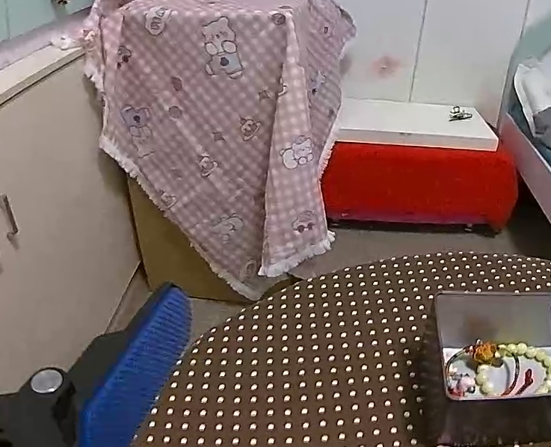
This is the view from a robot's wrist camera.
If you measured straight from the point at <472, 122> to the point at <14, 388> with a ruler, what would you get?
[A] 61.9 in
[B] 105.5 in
[A]
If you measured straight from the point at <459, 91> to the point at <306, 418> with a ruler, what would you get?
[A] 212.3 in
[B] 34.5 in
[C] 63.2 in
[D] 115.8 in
[C]
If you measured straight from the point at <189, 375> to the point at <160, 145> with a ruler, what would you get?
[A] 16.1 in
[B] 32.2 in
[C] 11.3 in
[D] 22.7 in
[B]
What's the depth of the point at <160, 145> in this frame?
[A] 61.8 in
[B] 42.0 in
[B]
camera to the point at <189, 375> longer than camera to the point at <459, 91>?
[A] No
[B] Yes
[A]
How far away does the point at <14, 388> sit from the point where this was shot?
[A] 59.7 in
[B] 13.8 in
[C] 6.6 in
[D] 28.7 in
[D]
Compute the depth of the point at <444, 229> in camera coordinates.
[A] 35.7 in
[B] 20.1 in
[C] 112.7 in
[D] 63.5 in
[D]
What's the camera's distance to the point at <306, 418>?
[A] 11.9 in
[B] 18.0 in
[A]
